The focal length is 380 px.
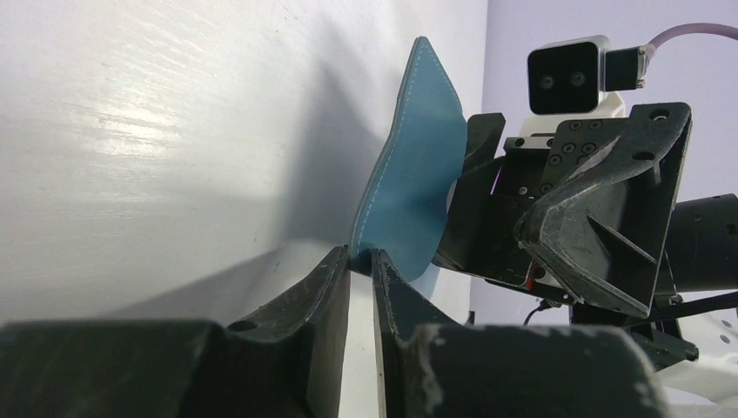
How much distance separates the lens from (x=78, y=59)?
8.6 cm

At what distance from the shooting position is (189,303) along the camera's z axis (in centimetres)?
11.9

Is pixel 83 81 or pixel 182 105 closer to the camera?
pixel 83 81

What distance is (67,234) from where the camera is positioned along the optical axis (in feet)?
0.281

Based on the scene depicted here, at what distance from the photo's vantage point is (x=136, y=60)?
0.322 feet

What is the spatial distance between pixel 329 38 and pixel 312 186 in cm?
7.5

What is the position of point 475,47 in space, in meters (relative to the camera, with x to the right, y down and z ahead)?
(0.172, -0.282, 0.638)

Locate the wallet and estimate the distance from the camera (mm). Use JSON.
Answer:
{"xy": [413, 174], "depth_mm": 166}

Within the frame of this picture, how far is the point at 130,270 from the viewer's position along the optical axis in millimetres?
100

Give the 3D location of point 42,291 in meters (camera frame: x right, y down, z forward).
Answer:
(-0.073, 0.017, 0.082)

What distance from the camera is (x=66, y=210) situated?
0.280ft

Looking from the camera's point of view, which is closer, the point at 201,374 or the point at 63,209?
the point at 201,374

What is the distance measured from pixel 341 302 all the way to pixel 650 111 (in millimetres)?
174

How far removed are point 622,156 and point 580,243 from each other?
5.4 cm

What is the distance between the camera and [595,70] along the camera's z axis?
218mm

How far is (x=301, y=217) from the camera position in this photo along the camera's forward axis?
177mm

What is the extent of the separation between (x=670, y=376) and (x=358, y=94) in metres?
0.304

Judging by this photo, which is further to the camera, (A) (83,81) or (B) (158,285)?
(B) (158,285)
